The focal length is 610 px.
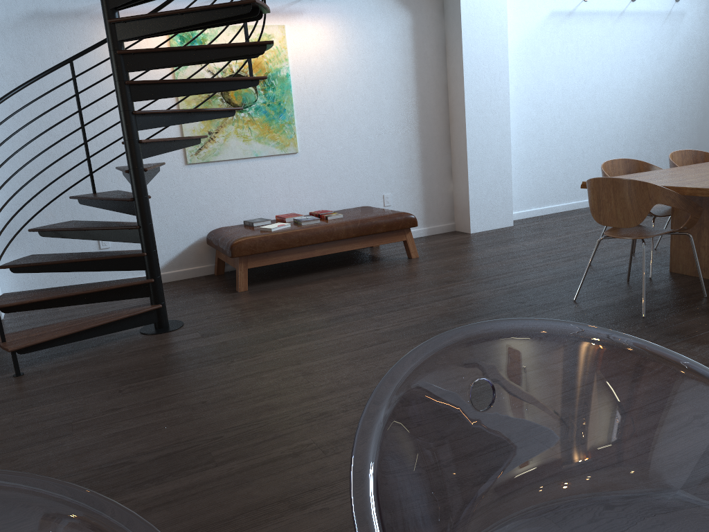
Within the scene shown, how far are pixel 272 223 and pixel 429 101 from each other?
7.56 feet

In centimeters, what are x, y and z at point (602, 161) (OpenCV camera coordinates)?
(320, -135, 793)

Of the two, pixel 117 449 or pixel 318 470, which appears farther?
pixel 117 449

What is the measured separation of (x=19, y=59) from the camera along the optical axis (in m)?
4.96

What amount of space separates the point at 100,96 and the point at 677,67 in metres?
7.26

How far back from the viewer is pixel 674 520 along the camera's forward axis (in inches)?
27.5

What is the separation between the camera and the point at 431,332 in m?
3.75

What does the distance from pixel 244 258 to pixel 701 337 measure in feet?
11.1

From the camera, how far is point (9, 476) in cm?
52

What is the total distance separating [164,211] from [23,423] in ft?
9.67

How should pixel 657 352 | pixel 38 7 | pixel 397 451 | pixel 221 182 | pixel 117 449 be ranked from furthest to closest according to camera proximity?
pixel 221 182, pixel 38 7, pixel 117 449, pixel 657 352, pixel 397 451

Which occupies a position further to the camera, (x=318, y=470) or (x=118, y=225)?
(x=118, y=225)

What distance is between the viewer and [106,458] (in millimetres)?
2573

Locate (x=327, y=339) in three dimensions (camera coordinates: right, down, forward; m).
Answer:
(-0.16, 0.46, 3.79)

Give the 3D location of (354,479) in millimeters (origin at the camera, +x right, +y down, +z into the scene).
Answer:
(0, 189, 544)

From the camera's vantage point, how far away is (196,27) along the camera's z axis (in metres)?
3.85

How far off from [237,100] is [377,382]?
11.9 ft

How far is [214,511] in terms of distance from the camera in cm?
214

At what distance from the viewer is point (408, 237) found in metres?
5.81

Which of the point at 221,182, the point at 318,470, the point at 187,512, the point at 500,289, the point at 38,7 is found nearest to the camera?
the point at 187,512

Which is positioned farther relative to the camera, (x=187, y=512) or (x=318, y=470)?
(x=318, y=470)

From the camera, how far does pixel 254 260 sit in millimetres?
5193

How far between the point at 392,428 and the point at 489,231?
21.1 feet
